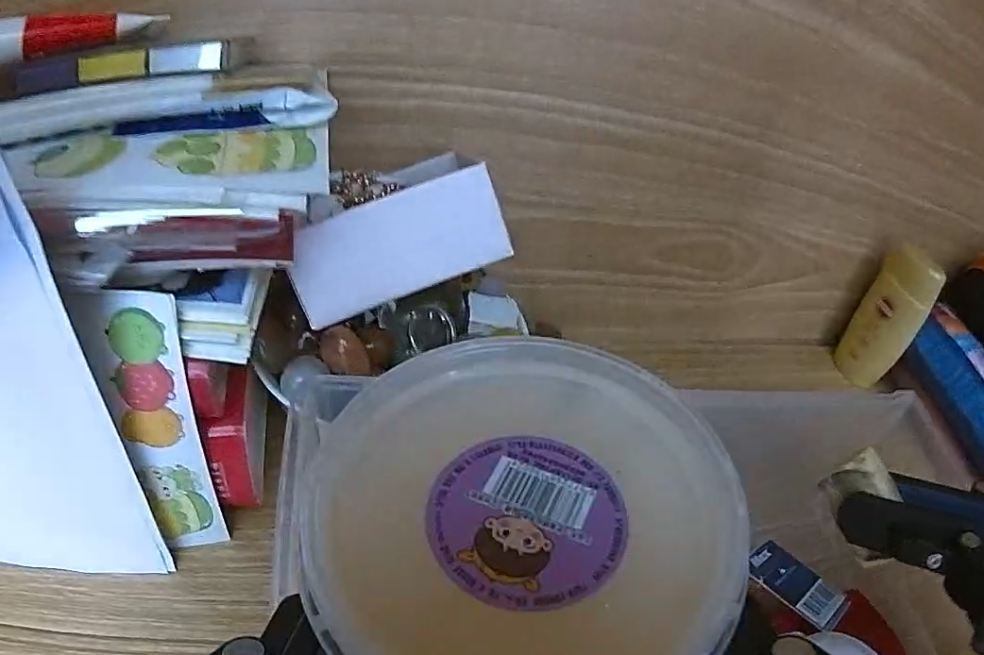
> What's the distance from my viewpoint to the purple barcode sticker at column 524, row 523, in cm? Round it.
8cm
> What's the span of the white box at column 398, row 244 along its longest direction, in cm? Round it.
7cm
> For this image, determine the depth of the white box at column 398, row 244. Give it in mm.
178mm
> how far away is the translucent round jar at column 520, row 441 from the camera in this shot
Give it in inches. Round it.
3in
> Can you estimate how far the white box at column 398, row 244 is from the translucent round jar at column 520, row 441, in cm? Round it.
11cm
